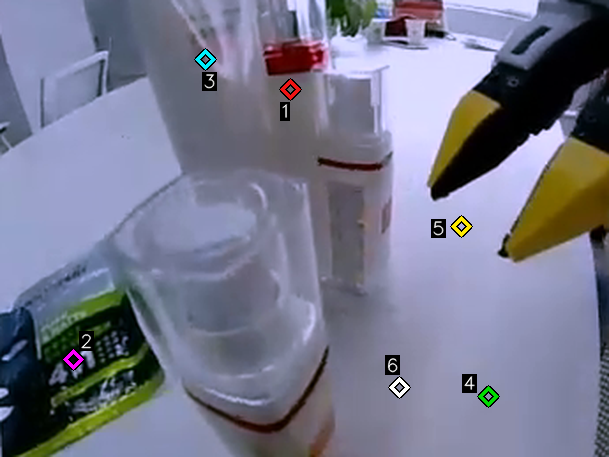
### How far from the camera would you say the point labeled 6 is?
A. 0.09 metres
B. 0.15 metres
B

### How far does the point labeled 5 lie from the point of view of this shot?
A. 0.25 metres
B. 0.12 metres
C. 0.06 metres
A

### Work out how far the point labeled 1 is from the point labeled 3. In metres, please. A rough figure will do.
0.05 metres.

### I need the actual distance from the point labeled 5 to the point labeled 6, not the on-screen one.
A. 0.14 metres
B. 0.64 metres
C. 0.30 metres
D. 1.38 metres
A

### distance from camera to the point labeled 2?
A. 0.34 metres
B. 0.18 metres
B

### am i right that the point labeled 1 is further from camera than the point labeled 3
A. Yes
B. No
A

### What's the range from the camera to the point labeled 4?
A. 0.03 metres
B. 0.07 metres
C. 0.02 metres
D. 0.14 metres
D

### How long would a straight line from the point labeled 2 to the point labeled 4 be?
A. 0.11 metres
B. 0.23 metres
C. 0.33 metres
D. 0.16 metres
B

